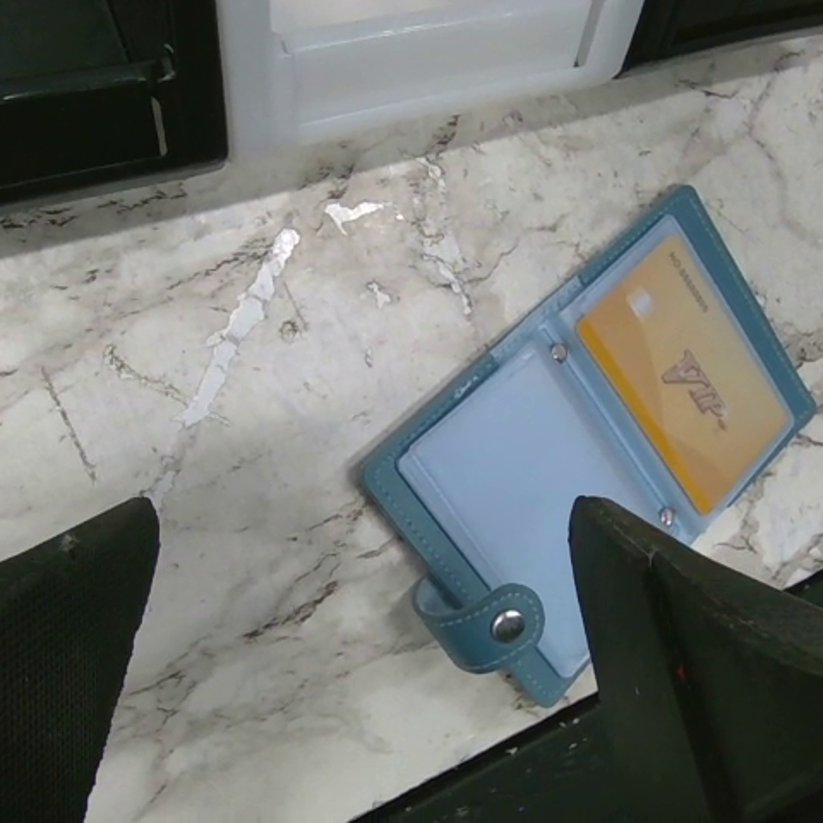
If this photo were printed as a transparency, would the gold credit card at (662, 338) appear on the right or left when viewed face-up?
right
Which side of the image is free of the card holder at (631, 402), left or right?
left
